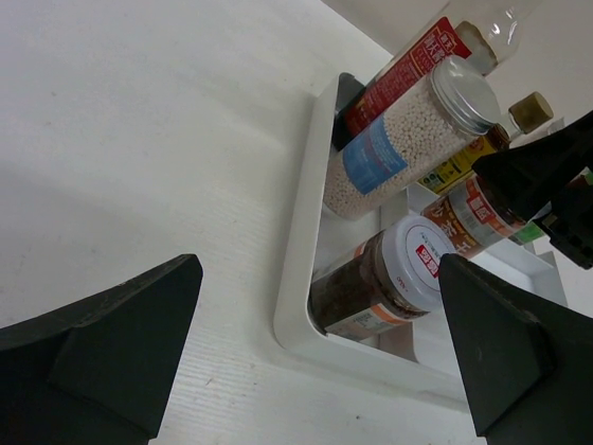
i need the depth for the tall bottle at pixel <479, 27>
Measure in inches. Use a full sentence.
In this image, the depth of the tall bottle at pixel <479, 27> is roughly 11.6 in.

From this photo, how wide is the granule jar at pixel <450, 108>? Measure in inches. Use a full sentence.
The physical width of the granule jar at pixel <450, 108> comes out to 2.1 in.

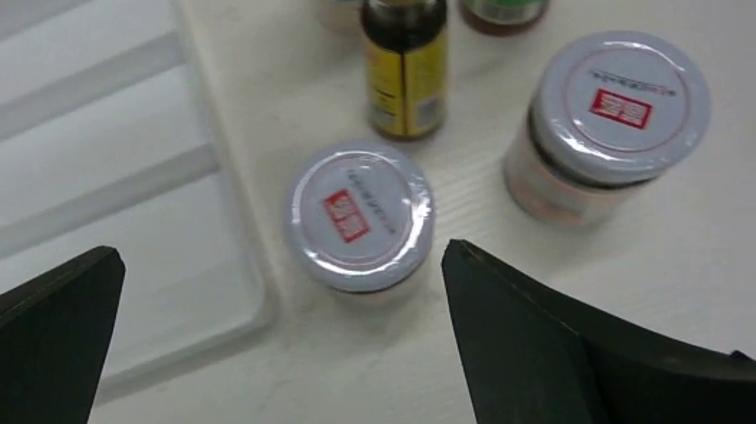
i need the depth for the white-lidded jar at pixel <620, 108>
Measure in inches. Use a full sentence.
In this image, the depth of the white-lidded jar at pixel <620, 108> is roughly 8.4 in.

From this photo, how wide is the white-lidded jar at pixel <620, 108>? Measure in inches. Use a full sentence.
The physical width of the white-lidded jar at pixel <620, 108> comes out to 2.3 in.

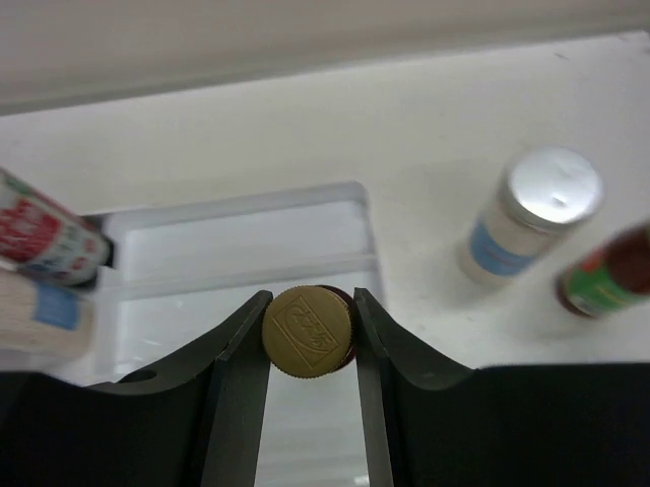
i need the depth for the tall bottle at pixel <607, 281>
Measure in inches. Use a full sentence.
In this image, the depth of the tall bottle at pixel <607, 281> is roughly 11.7 in.

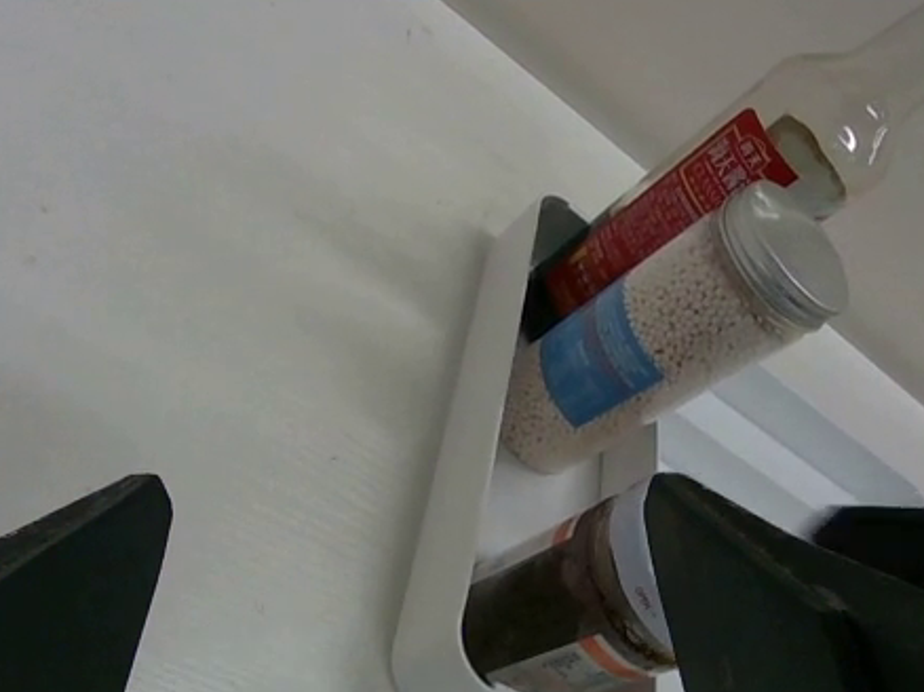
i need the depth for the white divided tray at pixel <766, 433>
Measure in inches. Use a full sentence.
In this image, the depth of the white divided tray at pixel <766, 433> is roughly 20.8 in.

